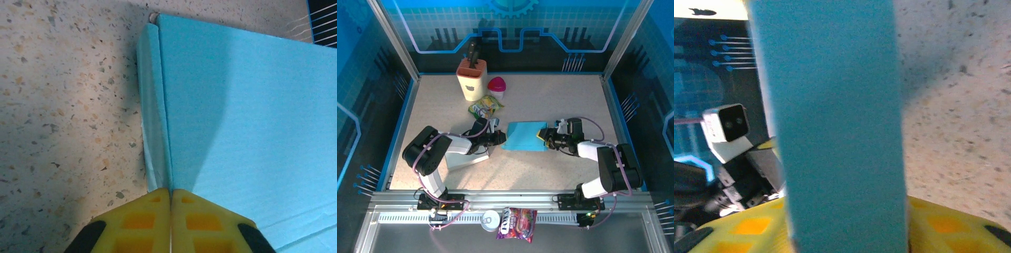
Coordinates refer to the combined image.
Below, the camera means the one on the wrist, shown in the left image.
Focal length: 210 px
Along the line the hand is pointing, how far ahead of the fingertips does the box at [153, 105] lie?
32 millimetres
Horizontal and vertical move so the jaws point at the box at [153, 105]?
left by 10 millimetres / up by 34 millimetres
